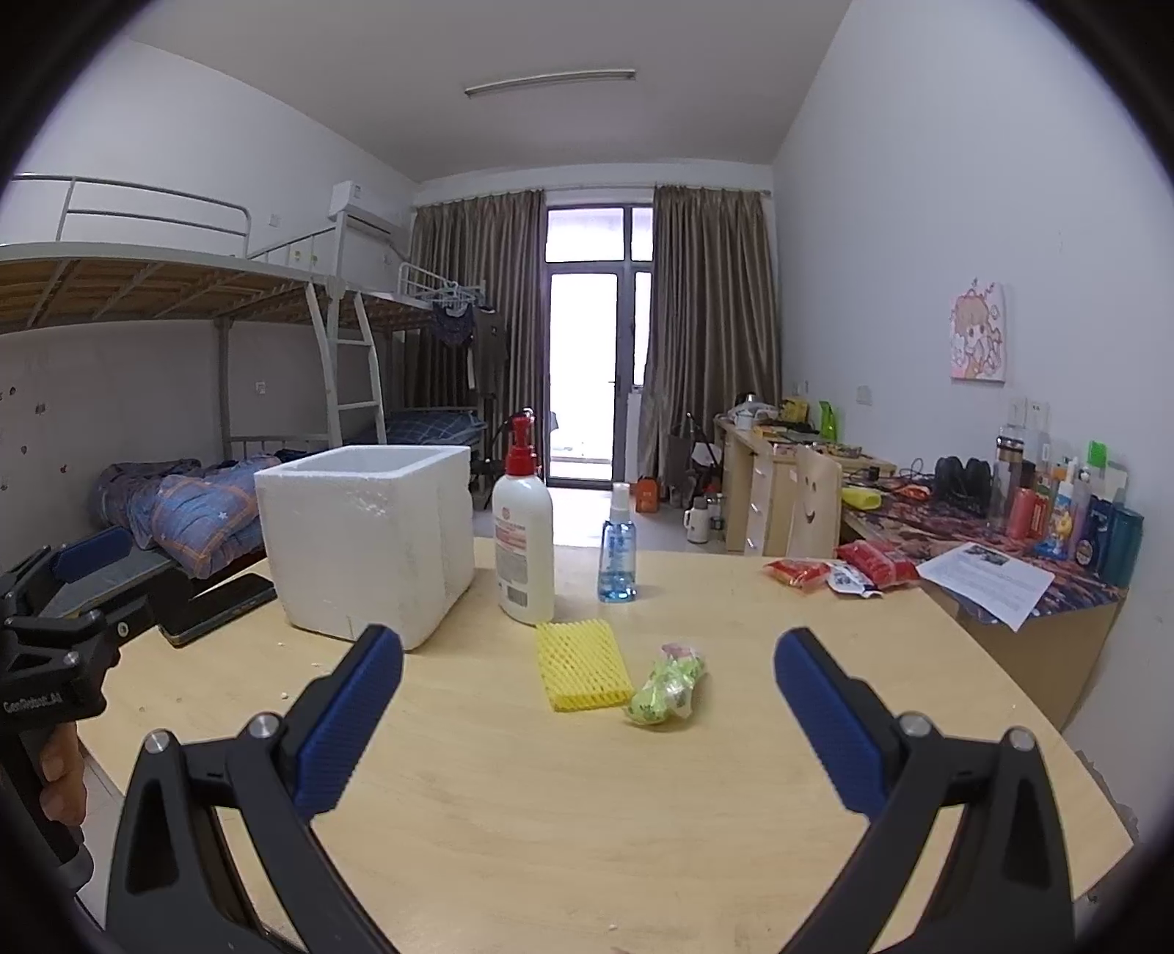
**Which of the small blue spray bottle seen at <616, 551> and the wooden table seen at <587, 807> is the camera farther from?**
The small blue spray bottle

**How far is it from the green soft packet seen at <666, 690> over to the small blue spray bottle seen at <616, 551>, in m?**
Around 0.199 meters

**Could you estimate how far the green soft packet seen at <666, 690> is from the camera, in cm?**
Around 28.5 centimeters

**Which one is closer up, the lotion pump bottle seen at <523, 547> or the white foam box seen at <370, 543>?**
The white foam box

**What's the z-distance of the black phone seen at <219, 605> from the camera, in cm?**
Around 36.7 centimeters

